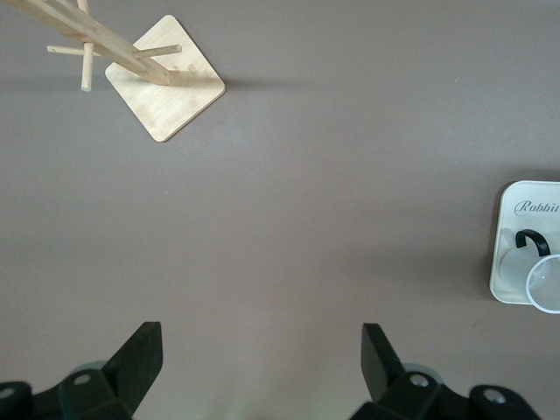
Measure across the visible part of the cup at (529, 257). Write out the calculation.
True size ≈ 11.2 cm
Edges: (529, 229), (529, 300)
Size in pixels = 300 − 229 = 71 px
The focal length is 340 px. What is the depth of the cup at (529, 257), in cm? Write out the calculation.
Depth = focal length × true size / size in pixels = 340 × 11.2 / 71 = 53.6 cm
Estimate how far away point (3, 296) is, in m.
0.682
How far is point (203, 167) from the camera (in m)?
0.620
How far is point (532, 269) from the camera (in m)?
0.520
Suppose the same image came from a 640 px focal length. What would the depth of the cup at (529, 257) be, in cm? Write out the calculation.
Depth = focal length × true size / size in pixels = 640 × 11.2 / 71 = 101.0 cm
